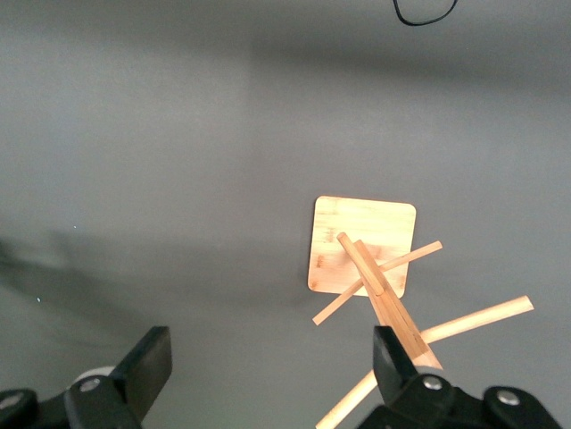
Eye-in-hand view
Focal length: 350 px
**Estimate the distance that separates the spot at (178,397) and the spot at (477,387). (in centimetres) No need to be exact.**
about 54 centimetres

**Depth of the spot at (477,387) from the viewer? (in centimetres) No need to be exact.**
about 61 centimetres

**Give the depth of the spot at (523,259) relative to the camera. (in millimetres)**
about 571 millimetres

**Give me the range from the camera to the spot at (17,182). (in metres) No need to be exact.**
about 0.59 metres

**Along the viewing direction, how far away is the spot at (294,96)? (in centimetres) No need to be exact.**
about 55 centimetres

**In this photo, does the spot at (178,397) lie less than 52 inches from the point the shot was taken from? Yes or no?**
yes

